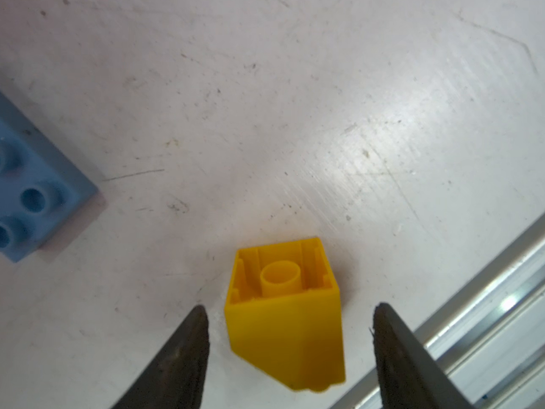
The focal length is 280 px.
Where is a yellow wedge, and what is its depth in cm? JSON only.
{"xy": [287, 335], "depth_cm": 8.0}
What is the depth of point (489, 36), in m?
0.097
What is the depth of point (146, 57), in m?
0.091
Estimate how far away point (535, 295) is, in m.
0.117
